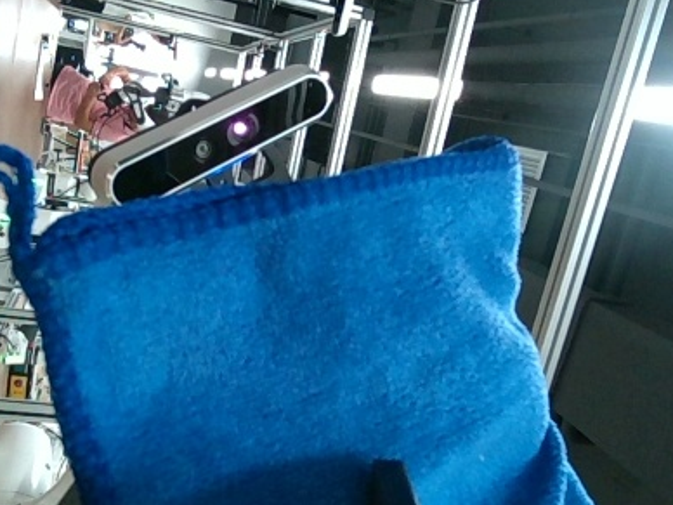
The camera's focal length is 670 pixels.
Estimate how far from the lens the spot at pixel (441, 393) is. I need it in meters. 0.167 m
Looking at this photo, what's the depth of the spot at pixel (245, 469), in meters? 0.140 m
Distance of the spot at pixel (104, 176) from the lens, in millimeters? 268 mm
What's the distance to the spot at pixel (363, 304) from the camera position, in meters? 0.155 m
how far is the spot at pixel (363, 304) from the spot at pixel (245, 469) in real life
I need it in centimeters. 4.5 cm
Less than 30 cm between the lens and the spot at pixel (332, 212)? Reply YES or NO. YES
